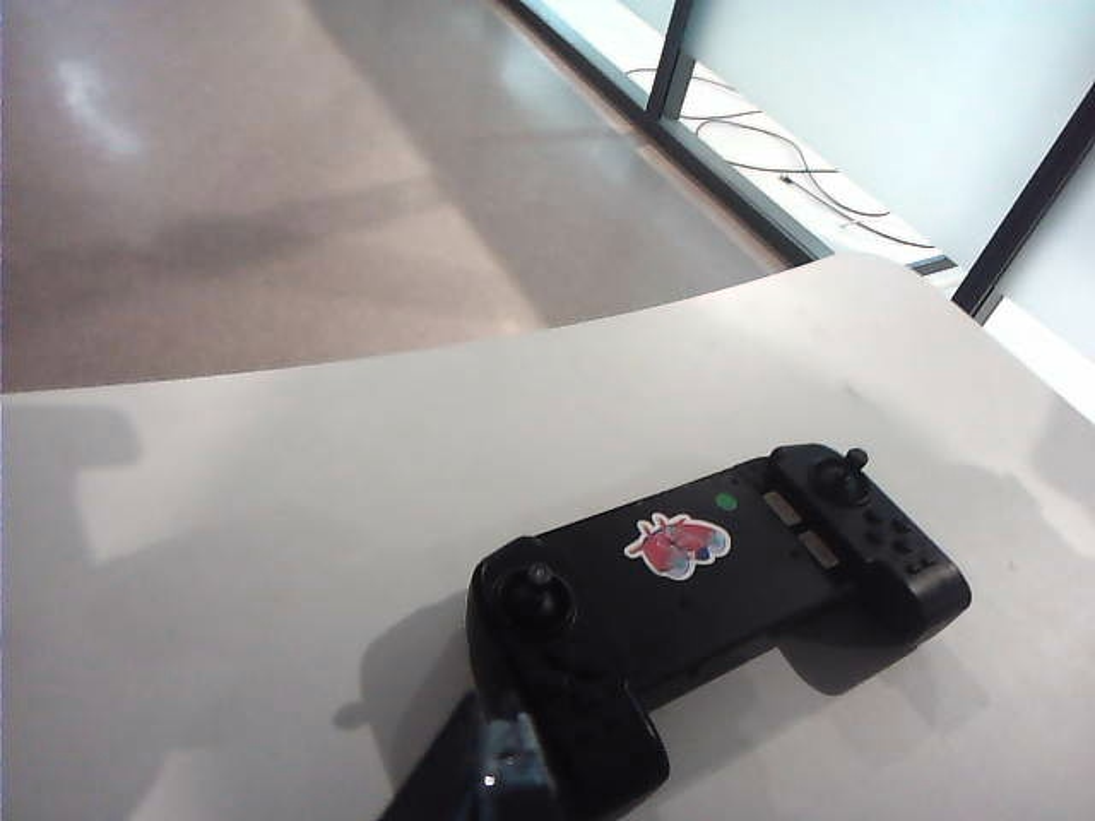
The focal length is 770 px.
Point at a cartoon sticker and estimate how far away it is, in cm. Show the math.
Position in the image: (678, 543)
Opposite edges: (640, 534), (715, 559)
Size in pixels = sqrt((715 - 640)^2 + (559 - 534)^2) = 79 px
Actual size ≈ 3.5 cm
Distance = focal length * actual size / size in pixels = 770 * 3.5 / 79 = 34.1 cm
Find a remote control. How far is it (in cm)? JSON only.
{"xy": [606, 614], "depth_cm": 31.4}
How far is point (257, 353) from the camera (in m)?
1.35
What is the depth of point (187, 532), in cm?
33.7
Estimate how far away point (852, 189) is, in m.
2.15
